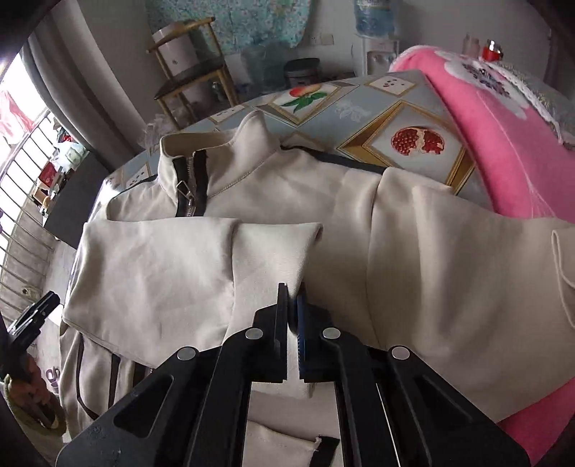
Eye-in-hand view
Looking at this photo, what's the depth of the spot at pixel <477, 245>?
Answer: approximately 4.4 inches
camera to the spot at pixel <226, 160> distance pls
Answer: approximately 8.7 inches
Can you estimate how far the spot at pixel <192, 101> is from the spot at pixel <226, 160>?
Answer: approximately 58.8 inches
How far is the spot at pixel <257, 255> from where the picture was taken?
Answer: approximately 5.8 inches
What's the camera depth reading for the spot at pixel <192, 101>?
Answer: approximately 48.9 inches
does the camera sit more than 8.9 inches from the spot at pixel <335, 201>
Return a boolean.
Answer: false
